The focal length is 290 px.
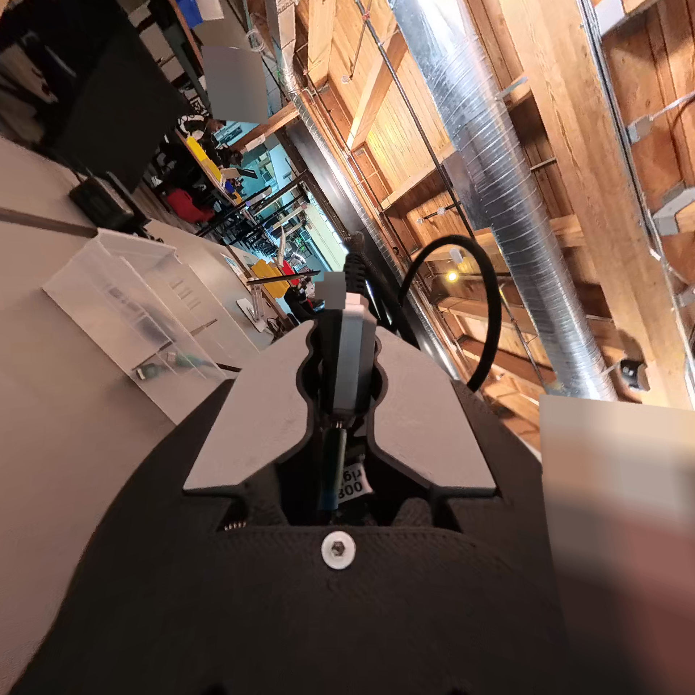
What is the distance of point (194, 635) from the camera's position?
0.04 meters

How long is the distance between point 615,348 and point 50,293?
4.01 metres

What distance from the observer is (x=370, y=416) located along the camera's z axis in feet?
0.27

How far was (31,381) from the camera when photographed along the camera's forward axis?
267 mm

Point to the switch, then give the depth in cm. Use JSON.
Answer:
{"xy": [351, 361], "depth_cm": 10.2}

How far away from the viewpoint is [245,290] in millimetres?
1558

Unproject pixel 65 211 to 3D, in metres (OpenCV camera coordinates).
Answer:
(-0.466, -0.225, 0.481)

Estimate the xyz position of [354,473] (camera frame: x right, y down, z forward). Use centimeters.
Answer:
(0.6, 11.6, 27.0)

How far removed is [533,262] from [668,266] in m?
0.82

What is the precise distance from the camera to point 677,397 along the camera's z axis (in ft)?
7.97

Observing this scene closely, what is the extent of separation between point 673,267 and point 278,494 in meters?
3.27

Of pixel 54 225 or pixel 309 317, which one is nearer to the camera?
pixel 54 225

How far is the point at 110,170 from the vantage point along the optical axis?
866 mm

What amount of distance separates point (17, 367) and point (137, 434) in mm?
123

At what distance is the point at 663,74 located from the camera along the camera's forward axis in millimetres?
1763

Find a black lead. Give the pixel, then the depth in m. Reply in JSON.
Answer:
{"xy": [495, 305], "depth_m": 0.206}

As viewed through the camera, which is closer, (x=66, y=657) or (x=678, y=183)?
(x=66, y=657)

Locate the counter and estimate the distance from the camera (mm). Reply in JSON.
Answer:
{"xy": [56, 395], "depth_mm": 280}

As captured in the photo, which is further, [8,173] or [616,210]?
[616,210]

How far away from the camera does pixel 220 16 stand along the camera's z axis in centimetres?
170.6

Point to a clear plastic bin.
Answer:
(124, 300)
